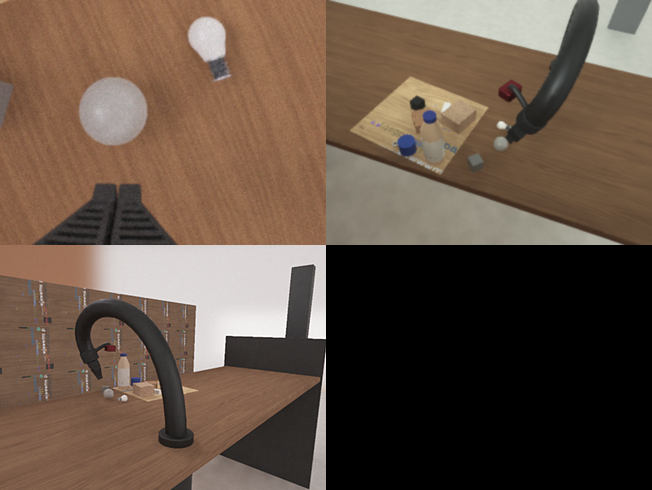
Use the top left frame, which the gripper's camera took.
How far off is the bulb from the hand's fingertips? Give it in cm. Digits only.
11.0
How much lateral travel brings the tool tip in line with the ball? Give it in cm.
left 0.7
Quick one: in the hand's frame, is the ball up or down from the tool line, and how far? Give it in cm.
up 1.3
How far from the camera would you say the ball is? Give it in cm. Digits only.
14.9
